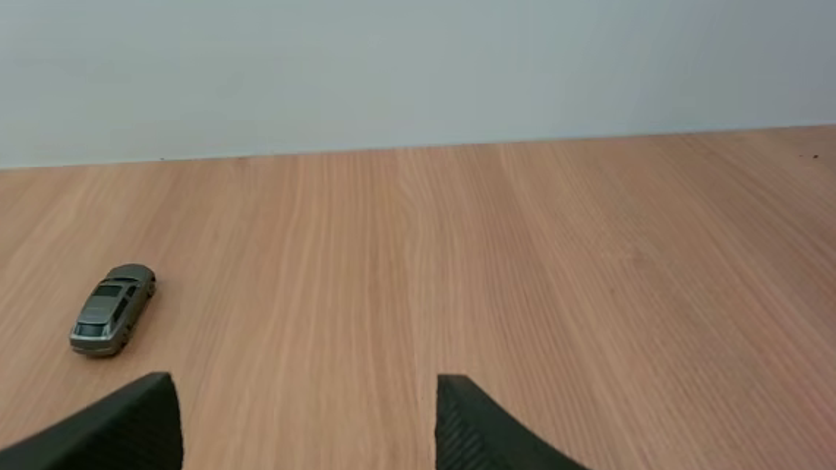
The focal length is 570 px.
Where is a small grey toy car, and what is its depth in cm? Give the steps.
Position in the image: (106, 324)
Edges: (90, 297), (135, 321)
Span in the image = sqrt((135 - 90)**2 + (321 - 297)**2) = 51 px
Physical span ~ 2.8 cm
Distance from the camera = focal length * physical span / span in the image = 570 * 2.8 / 51 = 31.3 cm
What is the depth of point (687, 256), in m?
0.346
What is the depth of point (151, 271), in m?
0.344
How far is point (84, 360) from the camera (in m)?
0.302
